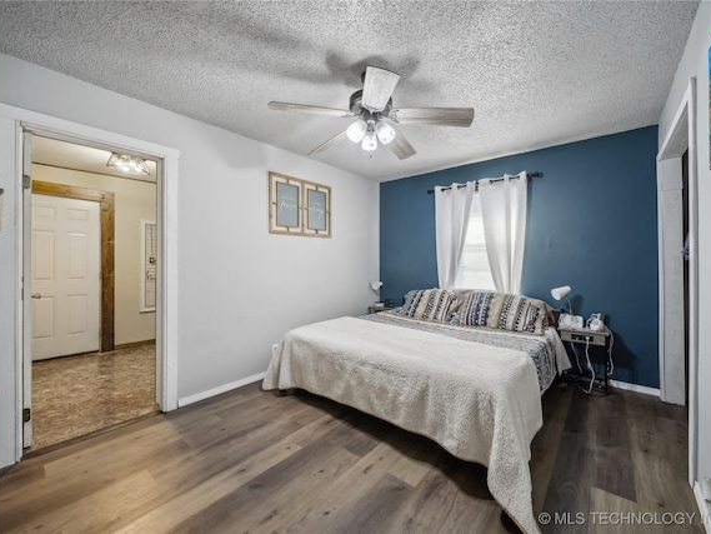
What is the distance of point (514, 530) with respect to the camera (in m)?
1.36

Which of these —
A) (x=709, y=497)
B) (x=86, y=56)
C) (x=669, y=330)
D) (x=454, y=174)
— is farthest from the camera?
(x=454, y=174)

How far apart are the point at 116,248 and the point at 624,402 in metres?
6.17

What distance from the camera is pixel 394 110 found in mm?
1968

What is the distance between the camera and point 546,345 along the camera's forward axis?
8.01 ft

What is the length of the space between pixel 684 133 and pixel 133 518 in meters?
3.96

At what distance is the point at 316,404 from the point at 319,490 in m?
1.01

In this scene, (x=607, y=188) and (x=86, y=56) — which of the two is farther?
(x=607, y=188)

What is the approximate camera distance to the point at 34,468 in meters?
1.88

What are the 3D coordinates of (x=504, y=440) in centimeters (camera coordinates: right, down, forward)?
(75, 87, 149)

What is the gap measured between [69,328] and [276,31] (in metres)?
4.51

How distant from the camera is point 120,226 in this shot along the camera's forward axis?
447cm

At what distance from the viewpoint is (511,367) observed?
5.93ft

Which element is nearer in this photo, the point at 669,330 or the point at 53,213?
the point at 669,330

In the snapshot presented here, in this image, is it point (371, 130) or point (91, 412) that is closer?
point (371, 130)

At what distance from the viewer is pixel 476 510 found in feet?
4.87

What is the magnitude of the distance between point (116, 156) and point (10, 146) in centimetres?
186

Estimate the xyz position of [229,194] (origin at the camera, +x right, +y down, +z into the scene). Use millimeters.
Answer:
(-1198, -696, 2961)

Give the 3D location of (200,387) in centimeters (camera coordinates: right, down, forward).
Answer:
(-138, 107, 278)

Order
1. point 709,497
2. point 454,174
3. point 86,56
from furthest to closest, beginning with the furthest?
point 454,174
point 86,56
point 709,497

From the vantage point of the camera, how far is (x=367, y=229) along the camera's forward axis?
15.0 feet

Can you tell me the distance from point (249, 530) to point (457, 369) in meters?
1.32

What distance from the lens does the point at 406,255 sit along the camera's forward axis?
4382 millimetres
